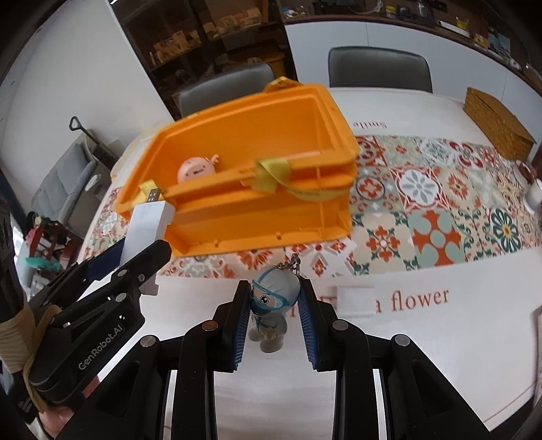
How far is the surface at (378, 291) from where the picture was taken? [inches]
The camera is 9 inches from the surface at (378, 291).

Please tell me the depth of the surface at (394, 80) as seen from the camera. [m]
Estimated at 0.47 meters.

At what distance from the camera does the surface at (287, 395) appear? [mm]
Somewhere near 192 millimeters.

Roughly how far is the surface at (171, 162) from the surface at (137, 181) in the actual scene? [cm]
I get 9 centimeters.

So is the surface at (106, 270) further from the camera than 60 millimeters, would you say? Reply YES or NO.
YES

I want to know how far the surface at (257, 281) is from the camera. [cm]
I'd say 11 centimeters.

